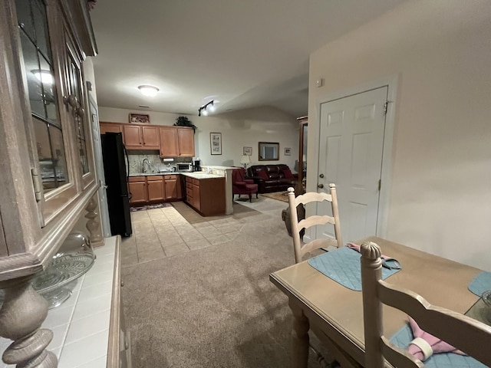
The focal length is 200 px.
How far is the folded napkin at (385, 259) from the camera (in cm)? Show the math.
Edges: (346, 245), (401, 268)
Actual size ≈ 31.1 cm
Apparent size = √((401 - 346)² + (268 - 245)²) = 60 px
Distance from the camera = focal length · actual size / apparent size = 200 · 31.1 / 60 = 103.7 cm
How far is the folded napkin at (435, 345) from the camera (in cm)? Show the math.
Edges: (408, 317), (465, 355)
Actual size ≈ 21.0 cm
Apparent size = √((465 - 408)² + (355 - 317)²) = 69 px
Distance from the camera = focal length · actual size / apparent size = 200 · 21.0 / 69 = 60.9 cm
